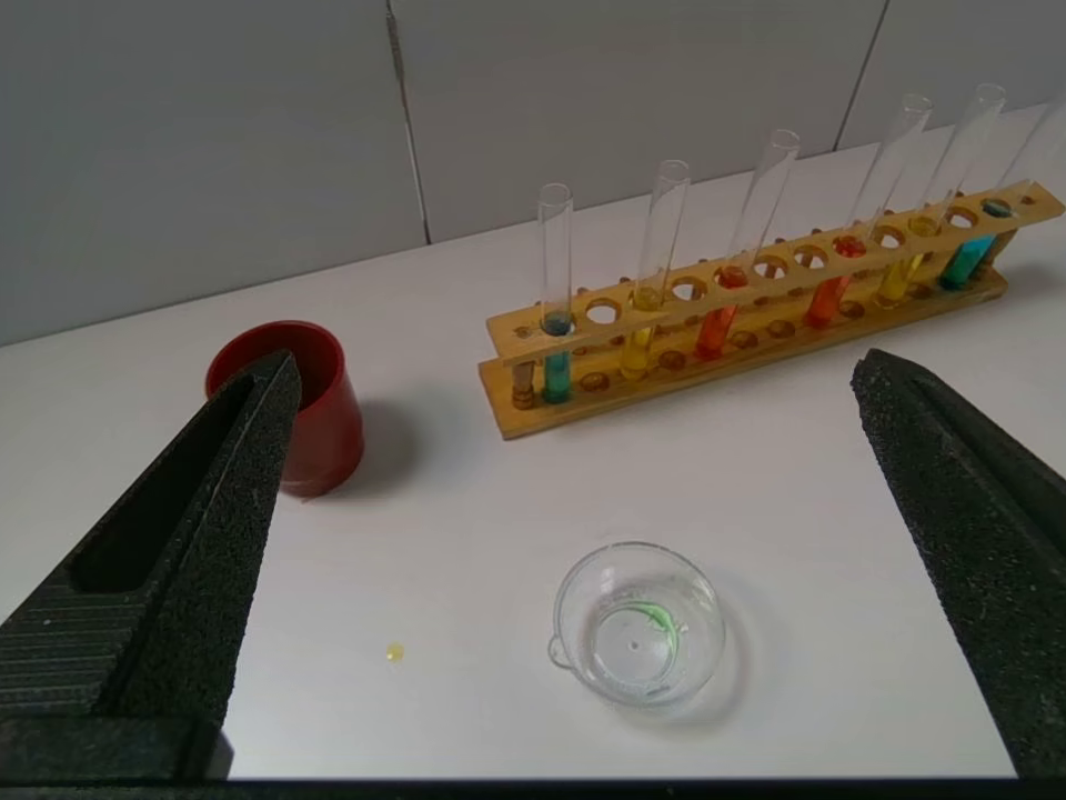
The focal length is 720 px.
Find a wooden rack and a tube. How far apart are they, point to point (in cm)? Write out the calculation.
Wooden rack: at (773, 335), depth ≈ 52.3 cm
Tube: at (782, 148), depth ≈ 37.8 cm
Offset in the image plane ≈ 9.8 cm
Depth offset = 52.3 - 37.8 = 14.5 cm
Straight-line distance = √(offset in the image plane² + depth offset²) = √(9.8² + 14.5²) = 17.5 cm
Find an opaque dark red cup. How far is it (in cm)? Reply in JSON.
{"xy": [329, 442], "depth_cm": 43.3}
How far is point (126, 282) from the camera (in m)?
0.564
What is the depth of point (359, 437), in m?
0.468
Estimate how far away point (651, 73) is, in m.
0.564
